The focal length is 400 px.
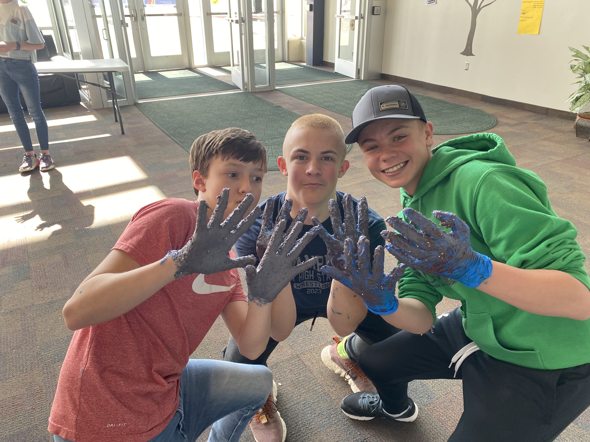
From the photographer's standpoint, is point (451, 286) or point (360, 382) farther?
point (360, 382)

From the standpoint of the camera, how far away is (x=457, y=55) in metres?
6.10

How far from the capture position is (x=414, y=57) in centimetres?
682

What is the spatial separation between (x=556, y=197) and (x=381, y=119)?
8.46ft

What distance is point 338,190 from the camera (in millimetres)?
3379

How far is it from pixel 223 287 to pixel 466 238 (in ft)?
2.12

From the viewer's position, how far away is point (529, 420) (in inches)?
38.0

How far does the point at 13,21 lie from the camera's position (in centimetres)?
307

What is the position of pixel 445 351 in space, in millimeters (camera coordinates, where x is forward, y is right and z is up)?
(1218, 459, -397)

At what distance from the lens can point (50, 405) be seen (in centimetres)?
146

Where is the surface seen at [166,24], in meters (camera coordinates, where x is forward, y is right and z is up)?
(8.27, -2.66, 4.07)

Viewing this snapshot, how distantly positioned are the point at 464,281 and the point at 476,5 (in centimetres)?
607

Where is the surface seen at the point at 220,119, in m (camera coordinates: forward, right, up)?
(5.12, -0.96, 1.31)

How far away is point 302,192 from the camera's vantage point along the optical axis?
1309mm

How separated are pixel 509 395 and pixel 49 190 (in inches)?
138

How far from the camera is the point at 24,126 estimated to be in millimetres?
3498

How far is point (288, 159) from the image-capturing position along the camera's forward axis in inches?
53.4

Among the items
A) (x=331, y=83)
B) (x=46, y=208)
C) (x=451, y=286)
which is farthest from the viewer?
(x=331, y=83)

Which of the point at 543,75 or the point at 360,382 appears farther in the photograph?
the point at 543,75

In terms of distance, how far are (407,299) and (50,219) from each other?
8.65 feet

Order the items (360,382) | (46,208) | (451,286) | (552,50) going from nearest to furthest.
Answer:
1. (451,286)
2. (360,382)
3. (46,208)
4. (552,50)

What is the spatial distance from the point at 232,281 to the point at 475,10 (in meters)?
6.09

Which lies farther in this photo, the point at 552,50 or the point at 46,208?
the point at 552,50
